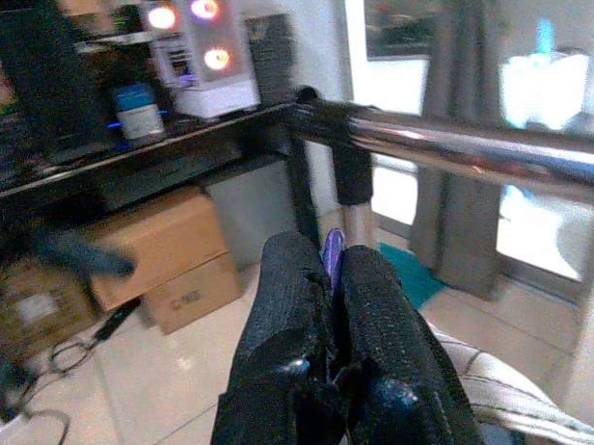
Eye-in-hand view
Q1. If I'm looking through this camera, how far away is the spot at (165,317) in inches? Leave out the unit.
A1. 51.3

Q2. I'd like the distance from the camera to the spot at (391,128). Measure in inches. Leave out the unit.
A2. 6.5

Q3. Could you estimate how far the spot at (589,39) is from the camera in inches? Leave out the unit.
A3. 35.1

